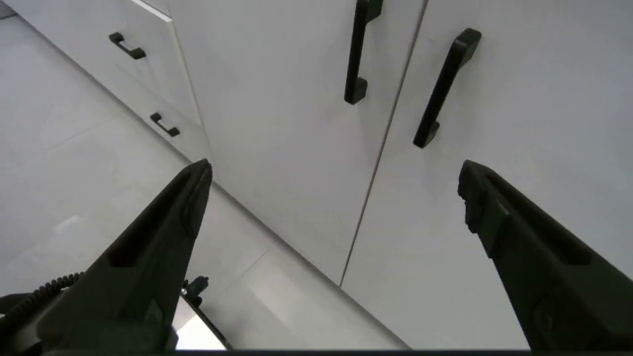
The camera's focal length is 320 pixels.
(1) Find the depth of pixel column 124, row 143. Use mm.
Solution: ~1002 mm
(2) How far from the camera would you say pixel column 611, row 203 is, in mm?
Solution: ~210 mm
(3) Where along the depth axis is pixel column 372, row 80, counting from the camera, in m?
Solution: ~0.291 m
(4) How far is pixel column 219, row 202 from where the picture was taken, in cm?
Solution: ~90.2 cm
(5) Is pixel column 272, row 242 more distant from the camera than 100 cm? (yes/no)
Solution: no
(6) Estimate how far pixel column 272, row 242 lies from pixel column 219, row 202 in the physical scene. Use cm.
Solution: ~19.9 cm
